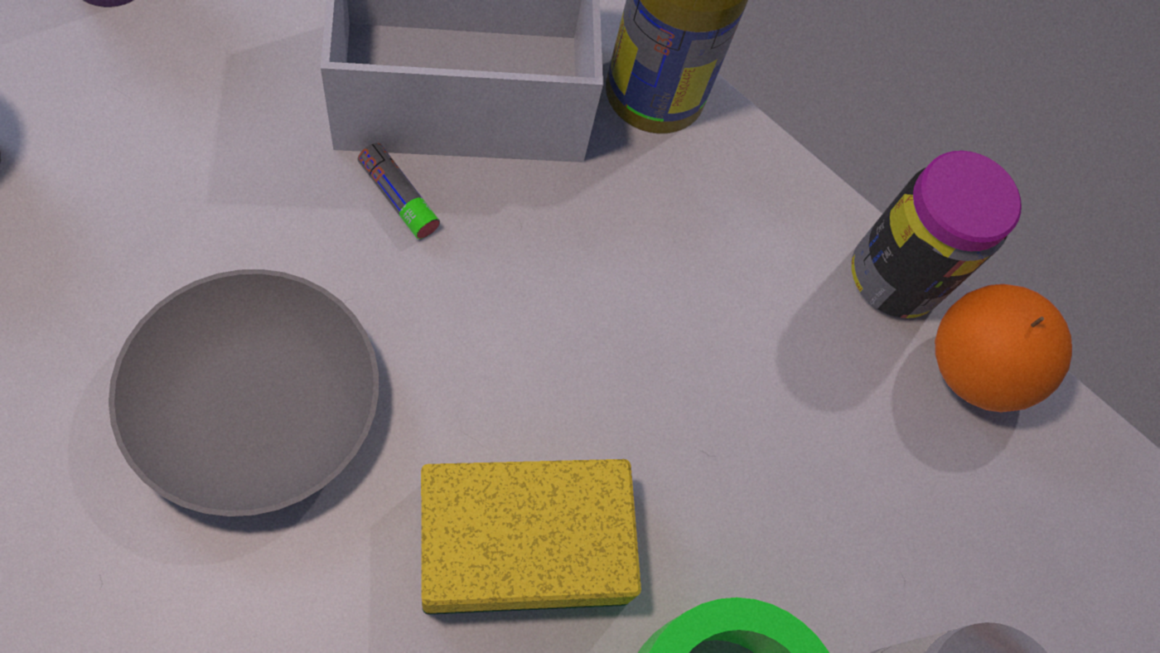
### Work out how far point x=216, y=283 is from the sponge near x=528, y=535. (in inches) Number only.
9.0

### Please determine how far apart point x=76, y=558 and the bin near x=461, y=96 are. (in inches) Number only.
13.0

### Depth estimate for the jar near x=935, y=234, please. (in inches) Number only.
23.3

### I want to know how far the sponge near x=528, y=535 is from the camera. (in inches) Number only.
21.9

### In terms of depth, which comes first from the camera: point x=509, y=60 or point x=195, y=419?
point x=195, y=419

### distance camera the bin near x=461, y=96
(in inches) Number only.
24.5

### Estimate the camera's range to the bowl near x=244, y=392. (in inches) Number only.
23.7

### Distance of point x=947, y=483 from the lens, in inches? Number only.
25.2

